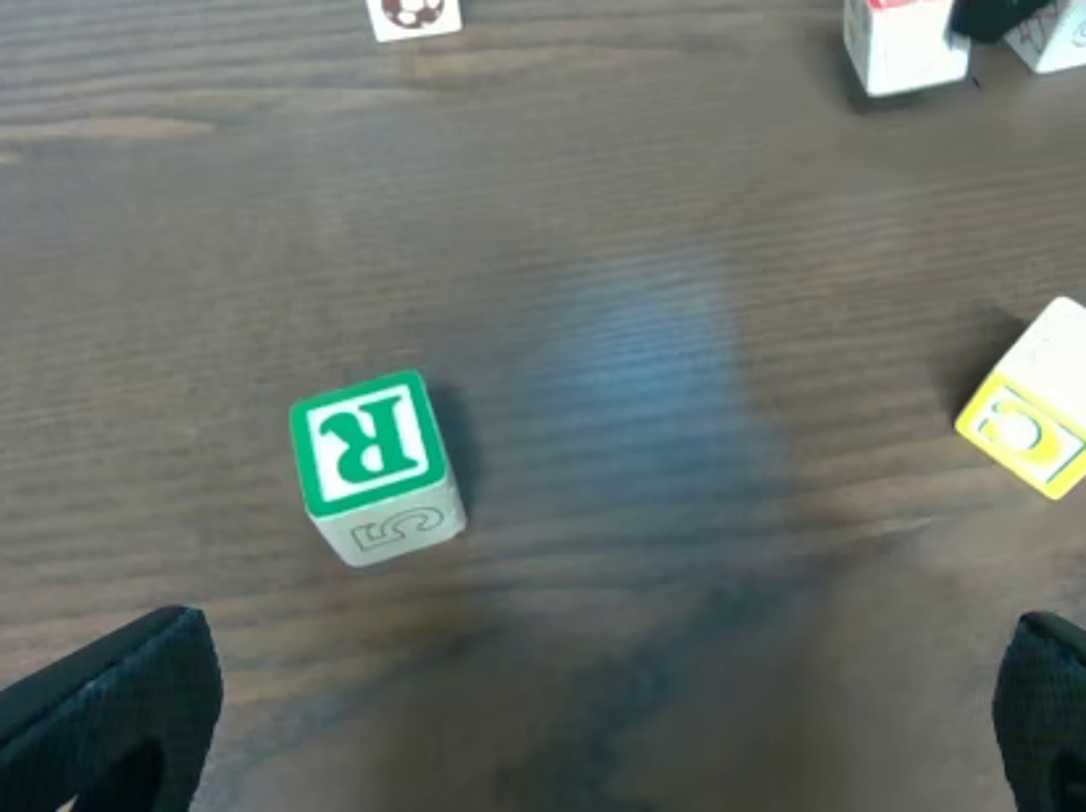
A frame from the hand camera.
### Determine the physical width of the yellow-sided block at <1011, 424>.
Looks like 2.9 centimeters.

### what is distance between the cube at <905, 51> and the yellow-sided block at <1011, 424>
They're about 11.8 centimeters apart.

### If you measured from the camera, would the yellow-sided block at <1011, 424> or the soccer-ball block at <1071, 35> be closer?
The yellow-sided block.

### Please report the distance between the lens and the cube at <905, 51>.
It's about 25.2 centimeters away.

